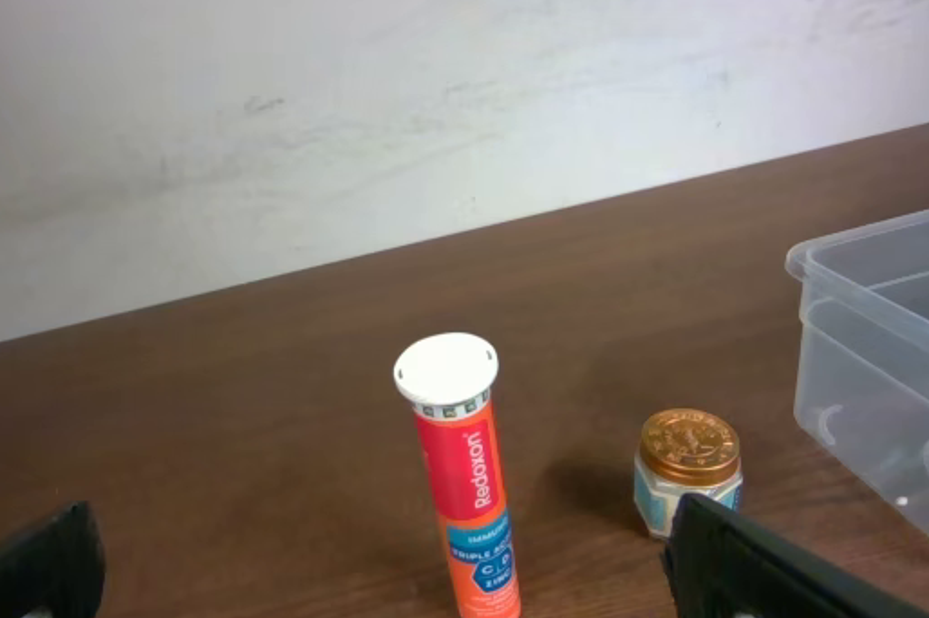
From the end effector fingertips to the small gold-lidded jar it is 19 cm.
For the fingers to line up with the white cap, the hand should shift 2 cm right.
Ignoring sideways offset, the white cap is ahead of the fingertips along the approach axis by 9 cm.
